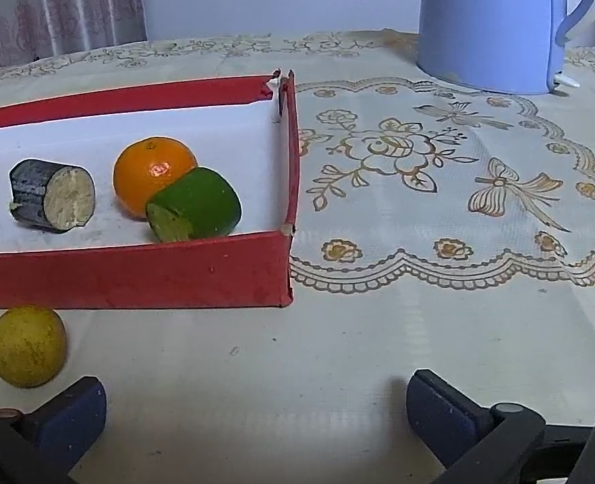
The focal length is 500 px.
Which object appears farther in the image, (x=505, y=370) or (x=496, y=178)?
(x=496, y=178)

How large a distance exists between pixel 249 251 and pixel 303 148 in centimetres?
15.4

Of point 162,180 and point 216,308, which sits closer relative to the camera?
point 216,308

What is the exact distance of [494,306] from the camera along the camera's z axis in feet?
0.624

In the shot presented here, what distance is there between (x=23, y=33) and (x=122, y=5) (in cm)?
32.9

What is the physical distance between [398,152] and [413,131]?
1.58 inches

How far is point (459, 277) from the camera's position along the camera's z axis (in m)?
0.205

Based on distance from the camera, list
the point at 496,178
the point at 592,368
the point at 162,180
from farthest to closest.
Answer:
1. the point at 496,178
2. the point at 162,180
3. the point at 592,368

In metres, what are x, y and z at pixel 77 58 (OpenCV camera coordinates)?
(-0.278, -0.239, 0.575)

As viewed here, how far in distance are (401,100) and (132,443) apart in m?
0.328

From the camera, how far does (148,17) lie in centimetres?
123.2

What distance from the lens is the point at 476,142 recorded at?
0.315 metres

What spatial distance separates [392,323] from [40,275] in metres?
0.135

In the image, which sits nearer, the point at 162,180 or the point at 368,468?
the point at 368,468

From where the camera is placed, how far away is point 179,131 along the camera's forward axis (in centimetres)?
32.6

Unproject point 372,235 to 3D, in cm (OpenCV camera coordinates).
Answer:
(3.5, -0.3, 23.3)

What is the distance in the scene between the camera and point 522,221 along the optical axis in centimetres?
23.9

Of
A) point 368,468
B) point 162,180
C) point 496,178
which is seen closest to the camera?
point 368,468

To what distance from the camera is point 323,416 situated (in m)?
0.151

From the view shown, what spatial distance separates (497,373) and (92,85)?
454 mm

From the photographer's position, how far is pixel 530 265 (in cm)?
21.0

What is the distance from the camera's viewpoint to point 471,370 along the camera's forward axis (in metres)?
0.164

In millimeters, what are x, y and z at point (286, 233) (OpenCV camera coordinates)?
(-4, -3, 173)
